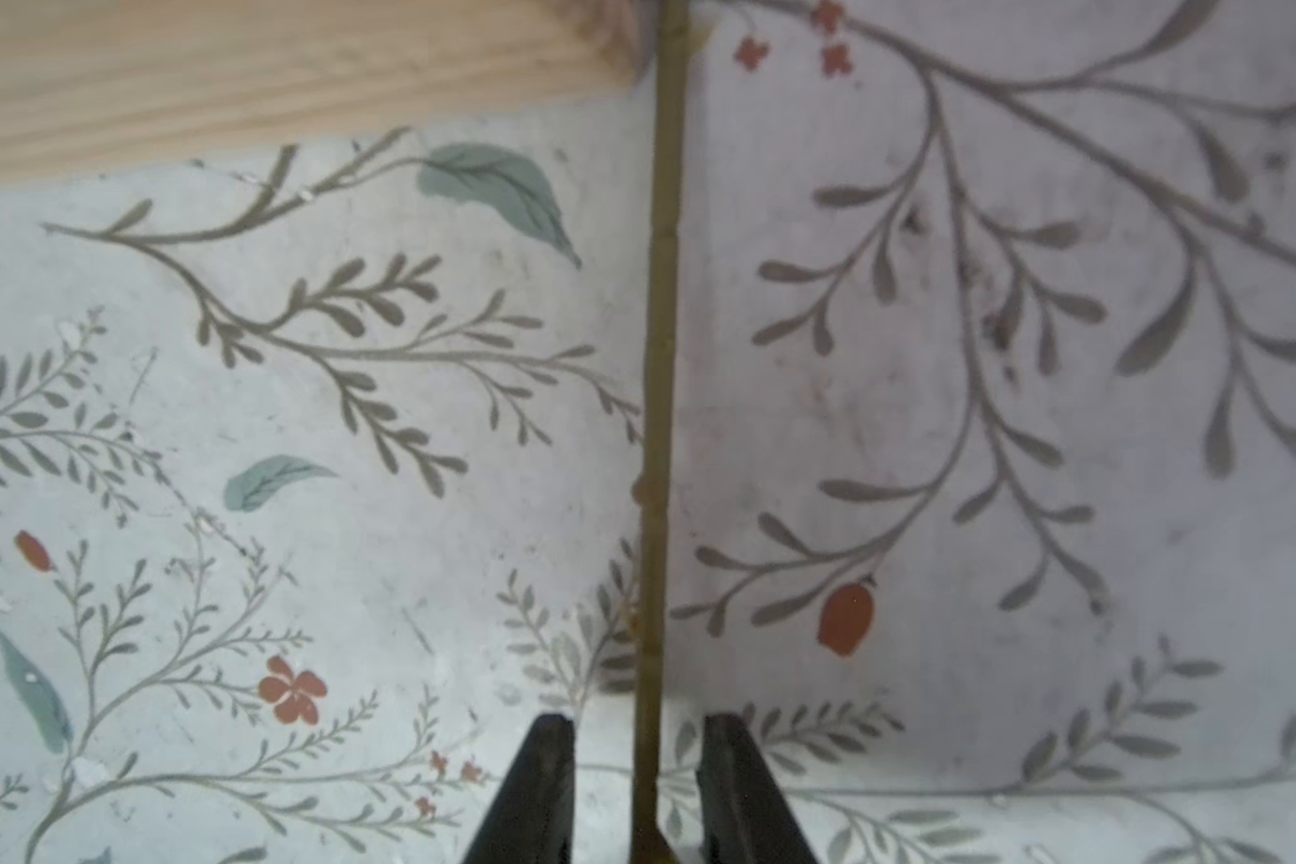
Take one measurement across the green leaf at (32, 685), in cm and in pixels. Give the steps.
Real size ~ 2.6 cm
Edges: (4, 635), (65, 745)
Size in the image = sqrt((65 - 4)**2 + (745 - 635)**2) = 126 px
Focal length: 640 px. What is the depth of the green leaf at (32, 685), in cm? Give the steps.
Depth = focal length * real size / size in the image = 640 * 2.6 / 126 = 13.2 cm
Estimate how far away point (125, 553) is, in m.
0.13
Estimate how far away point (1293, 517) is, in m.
0.08
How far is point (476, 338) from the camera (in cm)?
10.2
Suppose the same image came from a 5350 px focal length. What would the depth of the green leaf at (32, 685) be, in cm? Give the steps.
Depth = focal length * real size / size in the image = 5350 * 2.6 / 126 = 110.4 cm
